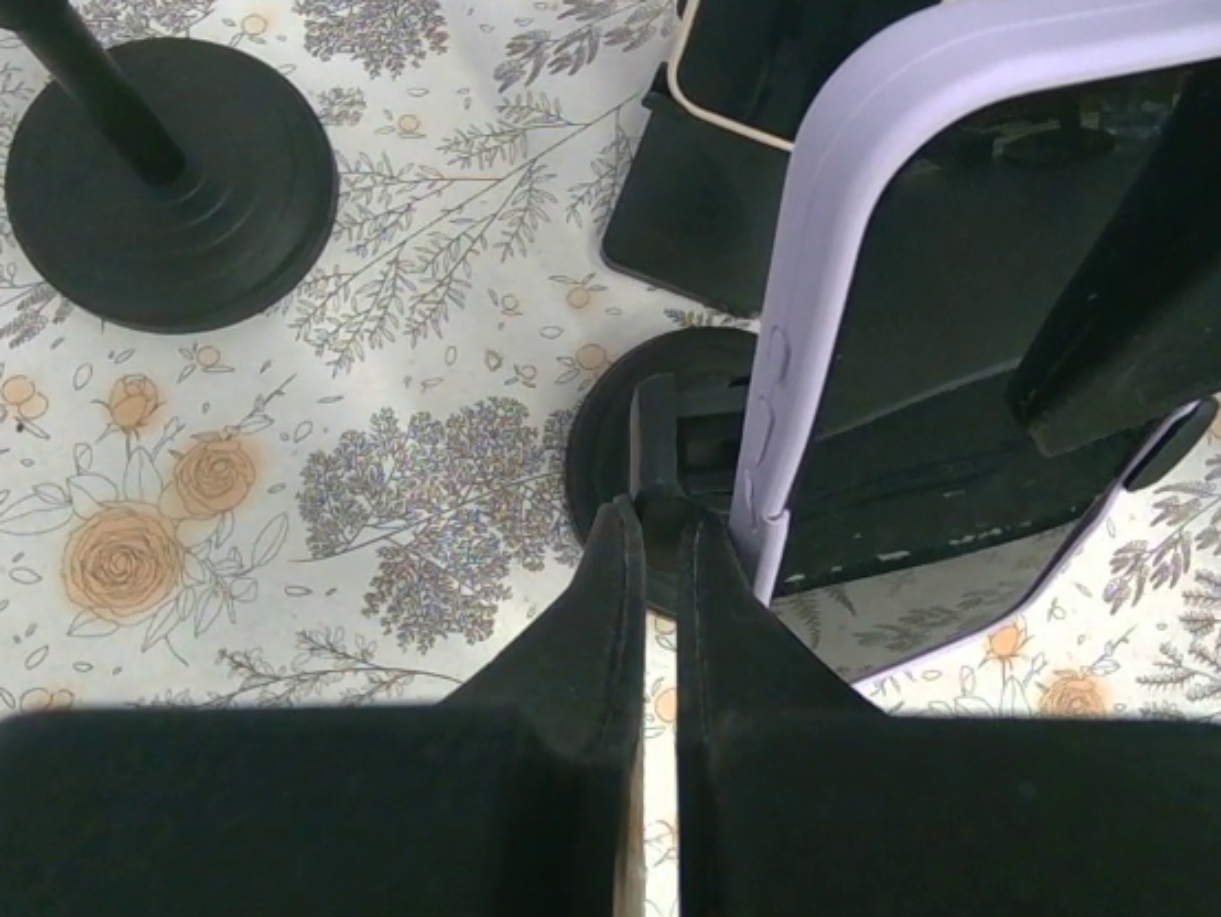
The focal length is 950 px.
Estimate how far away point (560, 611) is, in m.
0.100
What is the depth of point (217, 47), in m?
0.352
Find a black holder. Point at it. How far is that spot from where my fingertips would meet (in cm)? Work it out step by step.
Where the fingertips would meet: pixel (669, 528), depth ≈ 14.9 cm
Black holder: pixel (168, 177), depth ≈ 33.1 cm
Forward = object depth − fingertip depth = 33.1 − 14.9 = 18.2 cm
Right of the fingertips ≈ -17.9 cm
Down from the fingertips ≈ -10.0 cm
Straight-line distance = √(forward² + right² + down²) = √(18.2² + (-17.9)² + (-10.0)²) = 27.4 cm
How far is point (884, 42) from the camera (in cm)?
7.9
